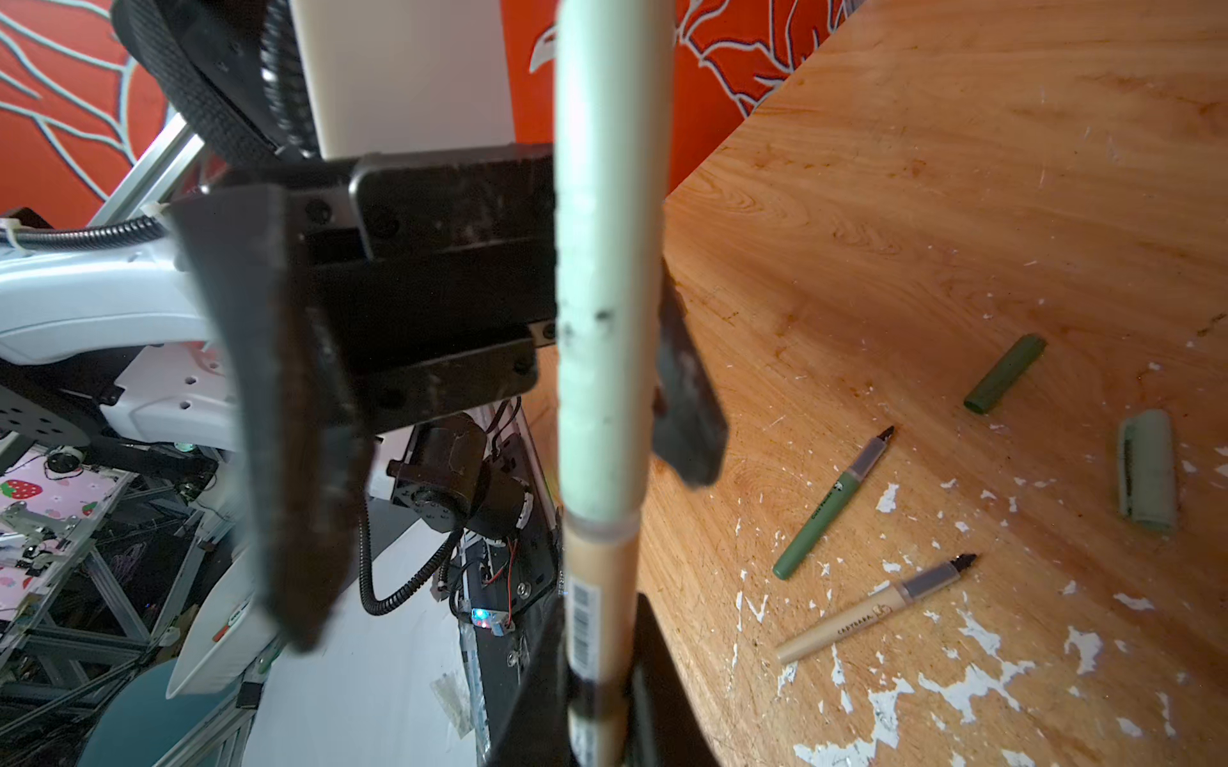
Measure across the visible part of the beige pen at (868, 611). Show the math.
Real size ≈ 12.3 cm
Endpoints: (777, 659), (976, 555)
Size in pixels = √((976 − 777)² + (659 − 555)²) = 225 px
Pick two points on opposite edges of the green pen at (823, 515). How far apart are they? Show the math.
Real size ≈ 12.4 cm
Endpoints: (778, 577), (890, 426)
Size in pixels = √((890 − 778)² + (577 − 426)²) = 188 px
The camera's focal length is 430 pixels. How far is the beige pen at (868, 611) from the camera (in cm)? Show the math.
Depth = focal length × real size ÷ size in pixels = 430 × 12.3 ÷ 225 = 23.5 cm
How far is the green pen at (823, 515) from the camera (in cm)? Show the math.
Depth = focal length × real size ÷ size in pixels = 430 × 12.4 ÷ 188 = 28.4 cm
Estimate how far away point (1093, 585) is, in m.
0.210
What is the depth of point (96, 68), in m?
0.422
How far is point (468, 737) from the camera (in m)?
0.364
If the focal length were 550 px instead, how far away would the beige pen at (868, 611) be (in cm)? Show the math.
Depth = focal length × real size ÷ size in pixels = 550 × 12.3 ÷ 225 = 30.1 cm
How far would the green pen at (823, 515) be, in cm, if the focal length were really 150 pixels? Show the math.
Depth = focal length × real size ÷ size in pixels = 150 × 12.4 ÷ 188 = 9.9 cm
